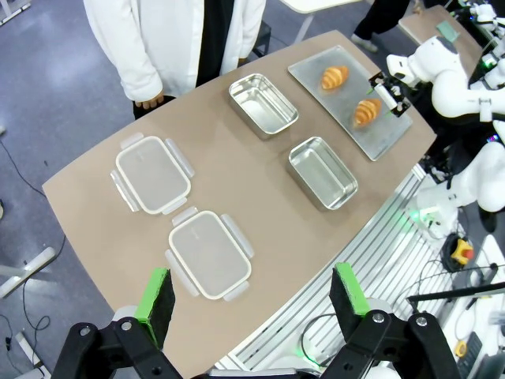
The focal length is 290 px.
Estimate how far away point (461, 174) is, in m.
0.787
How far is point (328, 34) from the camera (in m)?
1.006
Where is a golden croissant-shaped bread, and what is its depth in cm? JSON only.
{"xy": [335, 75], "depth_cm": 85.8}
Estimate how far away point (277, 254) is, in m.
0.672
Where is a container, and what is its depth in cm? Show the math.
Position in the image: (267, 112)
Endpoints: (239, 80), (283, 130)
Apparent size = √((283 - 239)² + (130 - 80)²) = 67 px
Physical size ≈ 18.9 cm
Depth = focal length · physical size / apparent size = 290 · 18.9 / 67 = 81.8 cm
